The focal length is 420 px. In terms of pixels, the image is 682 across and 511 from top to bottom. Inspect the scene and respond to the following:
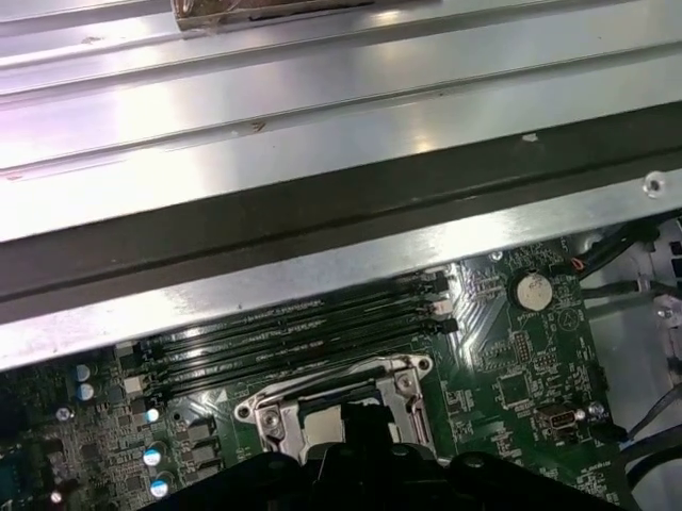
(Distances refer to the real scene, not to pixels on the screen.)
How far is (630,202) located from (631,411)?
0.774 ft

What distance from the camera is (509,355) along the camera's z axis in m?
0.227

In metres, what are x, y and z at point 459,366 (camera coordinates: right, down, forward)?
(0.064, 0.056, 0.224)

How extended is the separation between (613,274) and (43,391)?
1.046ft

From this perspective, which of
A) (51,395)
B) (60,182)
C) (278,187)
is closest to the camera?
(278,187)

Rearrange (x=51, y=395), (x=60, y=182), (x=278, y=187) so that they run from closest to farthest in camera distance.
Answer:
(x=278, y=187) → (x=51, y=395) → (x=60, y=182)

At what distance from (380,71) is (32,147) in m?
0.203

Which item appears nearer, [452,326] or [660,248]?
[452,326]

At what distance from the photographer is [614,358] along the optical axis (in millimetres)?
248

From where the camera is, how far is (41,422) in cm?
20.2

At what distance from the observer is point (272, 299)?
67mm

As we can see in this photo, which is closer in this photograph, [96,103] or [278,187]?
[278,187]

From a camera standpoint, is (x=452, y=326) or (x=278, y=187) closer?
(x=278, y=187)

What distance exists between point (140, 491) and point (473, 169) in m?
0.222

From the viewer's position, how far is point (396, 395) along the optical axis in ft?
0.700

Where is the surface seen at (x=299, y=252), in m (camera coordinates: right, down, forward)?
(-0.006, -0.001, 0.067)

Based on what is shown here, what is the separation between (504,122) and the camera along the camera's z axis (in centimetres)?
26.0

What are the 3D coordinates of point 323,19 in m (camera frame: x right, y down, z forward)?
(-0.010, -0.146, 0.252)

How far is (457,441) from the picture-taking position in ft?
0.730

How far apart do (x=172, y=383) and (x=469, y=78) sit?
0.244m

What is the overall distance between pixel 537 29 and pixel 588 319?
0.186 meters

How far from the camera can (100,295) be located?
0.209 ft

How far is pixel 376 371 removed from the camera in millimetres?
216
